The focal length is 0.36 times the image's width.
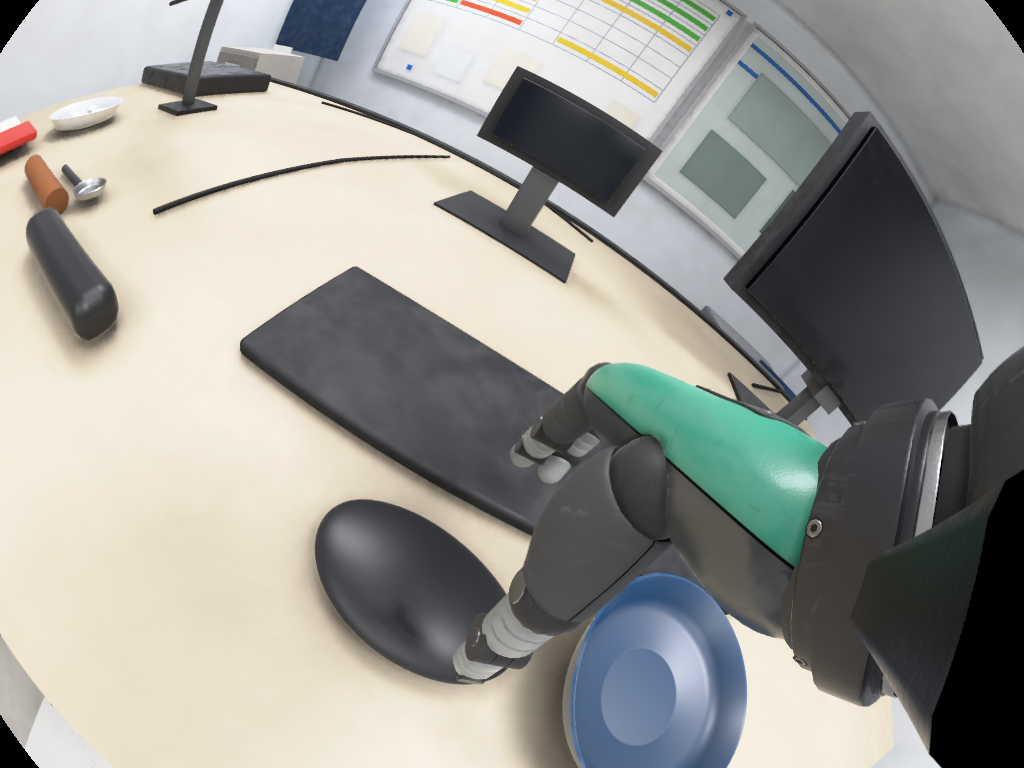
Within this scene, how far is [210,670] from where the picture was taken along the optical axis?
0.114 meters

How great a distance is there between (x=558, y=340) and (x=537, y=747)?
503 mm

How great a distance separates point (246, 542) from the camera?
181 millimetres

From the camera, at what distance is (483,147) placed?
236.3 cm

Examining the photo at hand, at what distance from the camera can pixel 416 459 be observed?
277 mm

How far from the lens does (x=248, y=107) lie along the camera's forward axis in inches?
26.35

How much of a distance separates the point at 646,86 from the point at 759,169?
3.221 feet

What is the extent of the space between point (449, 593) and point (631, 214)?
2.762 m

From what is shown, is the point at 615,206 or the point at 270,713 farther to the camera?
the point at 615,206

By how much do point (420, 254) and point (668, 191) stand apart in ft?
7.841

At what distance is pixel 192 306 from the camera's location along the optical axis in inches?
10.19

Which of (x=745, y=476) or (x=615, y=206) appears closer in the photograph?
(x=745, y=476)

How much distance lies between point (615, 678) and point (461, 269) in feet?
1.828

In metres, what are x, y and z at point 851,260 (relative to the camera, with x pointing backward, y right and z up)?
(-0.510, 0.719, 0.262)

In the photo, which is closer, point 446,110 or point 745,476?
point 745,476

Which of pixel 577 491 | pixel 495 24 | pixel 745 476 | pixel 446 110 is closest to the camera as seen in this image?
pixel 745 476

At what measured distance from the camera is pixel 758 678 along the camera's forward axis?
282mm

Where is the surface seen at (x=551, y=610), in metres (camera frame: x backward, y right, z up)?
(-0.101, 0.013, -0.072)

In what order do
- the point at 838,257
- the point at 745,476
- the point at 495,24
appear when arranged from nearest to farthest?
the point at 745,476 < the point at 838,257 < the point at 495,24

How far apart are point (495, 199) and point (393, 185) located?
1.103 feet

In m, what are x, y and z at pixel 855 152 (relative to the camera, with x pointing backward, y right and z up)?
(-0.391, 0.683, 0.460)

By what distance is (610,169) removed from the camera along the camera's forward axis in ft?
2.030

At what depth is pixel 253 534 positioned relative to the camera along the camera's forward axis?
0.187m
